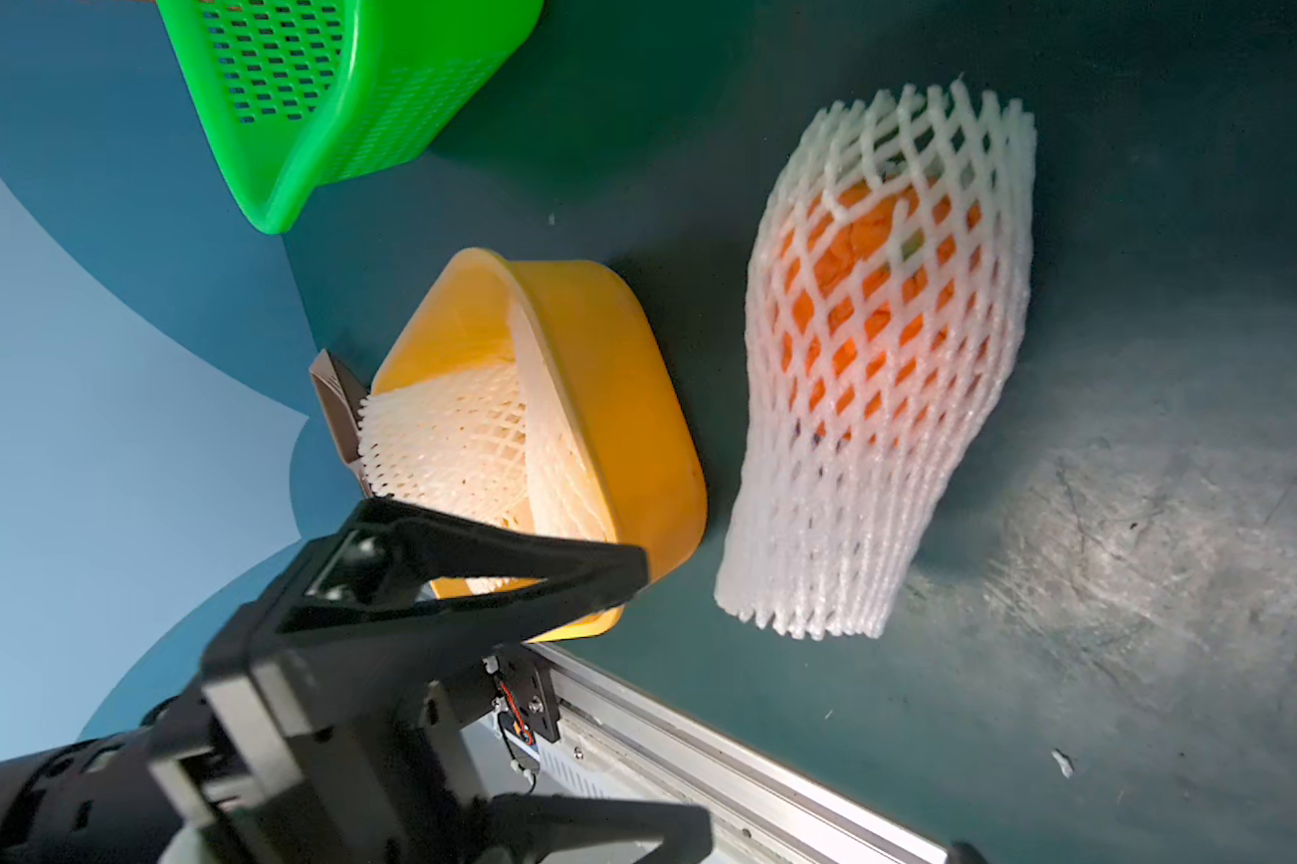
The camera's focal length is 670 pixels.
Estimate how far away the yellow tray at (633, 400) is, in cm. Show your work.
Physical size ≈ 14.6 cm
Edge pixels: (430, 290), (702, 473)
Size in the image = √((702 − 430)² + (473 − 290)²) = 328 px
Depth = focal length × physical size / size in the image = 670 × 14.6 / 328 = 29.8 cm
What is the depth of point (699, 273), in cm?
27.9
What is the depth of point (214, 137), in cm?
37.6
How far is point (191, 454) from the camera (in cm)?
68.7
